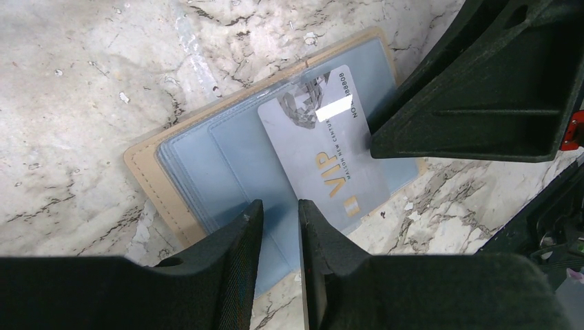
Measure the straight-line distance from the surface at (259, 285) to the surface at (250, 144). Use centimetres. Just the number.
Answer:
7.6
Are the camera and the surface at (256, 297) separated by more than 7 cm? Yes or no?
Answer:
yes
what is distance of the surface at (250, 144) to the camera
Use centimetres. Just the number.
Answer:
14.5
How far away does the surface at (259, 285) sit from the point where this was shot? Use centimetres. Just the number.
Answer:
15.9
Based on this photo, what's the distance between the surface at (388, 103) and the surface at (242, 227)? Use centimetres. Just the number.
Answer:
11.0
For the surface at (440, 93) and the surface at (242, 227), how much farther from the camera is the first? Use centimetres. Just the number.
Answer:
3.5
